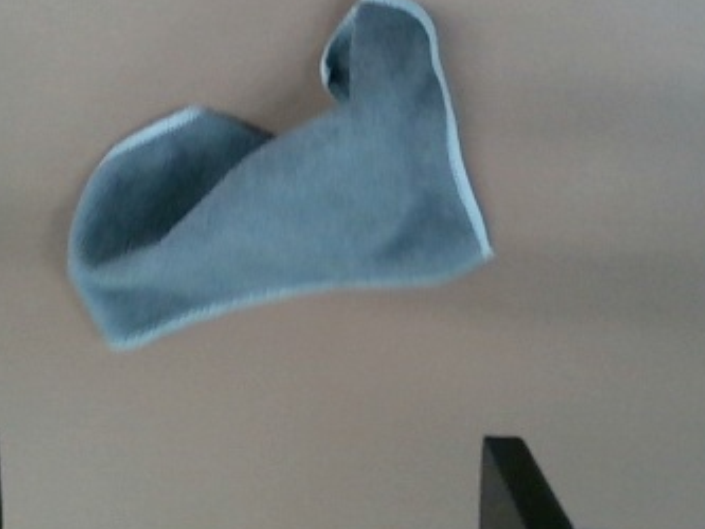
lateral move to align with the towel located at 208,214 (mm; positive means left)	29
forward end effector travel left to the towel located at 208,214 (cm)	20.4
